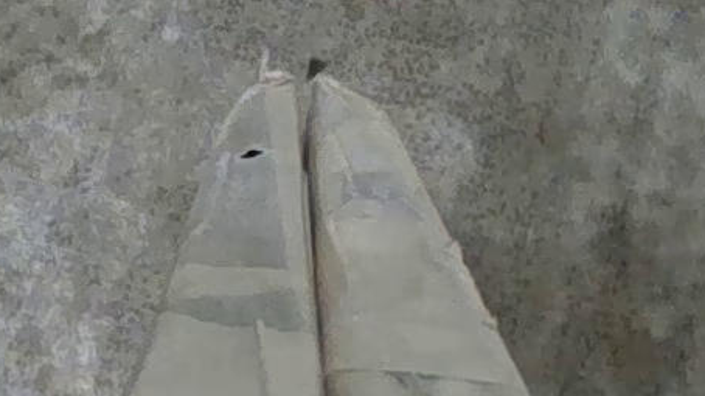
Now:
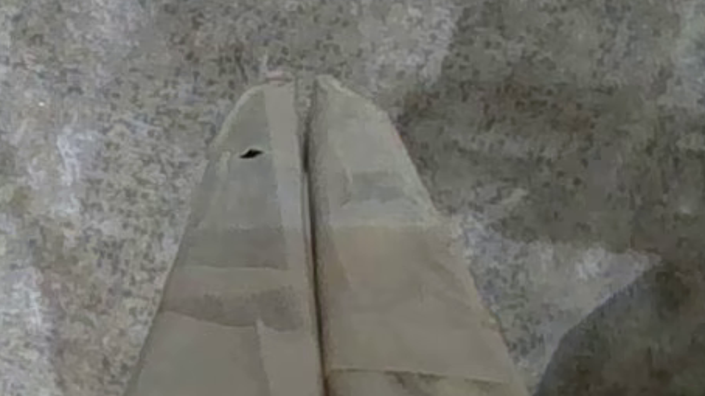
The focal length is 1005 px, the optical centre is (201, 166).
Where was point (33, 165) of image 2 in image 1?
[56, 346]
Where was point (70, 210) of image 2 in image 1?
[85, 386]
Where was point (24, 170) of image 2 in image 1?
[48, 350]
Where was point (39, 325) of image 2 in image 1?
out of view
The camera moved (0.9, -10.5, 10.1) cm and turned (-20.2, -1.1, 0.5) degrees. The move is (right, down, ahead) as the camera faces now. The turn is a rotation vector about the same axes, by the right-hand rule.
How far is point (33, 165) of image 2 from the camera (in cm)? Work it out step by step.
In image 1: (56, 346)
Lens distortion: small
With the camera's turn undone = (56, 346) rotated by (20.2, 1.1, -0.5) degrees = (76, -11)
Parallax in y = -11 - 165 = -176 px
Pixels from centre = -11 - 166 = -177 px
Depth = (focal length · move down - pixels from centre · move ahead) / parallax = (1005 · (-10.5) - (-177) · 10.1) / (-176) = (-10552.5 - (-1787.7)) / (-176) = -8764.8 / (-176) = 49.8 cm
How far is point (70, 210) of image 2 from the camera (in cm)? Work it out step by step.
In image 1: (85, 386)
Lens distortion: small
With the camera's turn undone = (85, 386) rotated by (20.2, 1.1, -0.5) degrees = (107, 28)
Parallax in y = 28 - 210 = -182 px
Pixels from centre = 28 - 166 = -138 px
Depth = (focal length · move down - pixels from centre · move ahead) / parallax = (1005 · (-10.5) - (-138) · 10.1) / (-182) = (-10552.5 - (-1393.8)) / (-182) = -9158.7 / (-182) = 50.3 cm
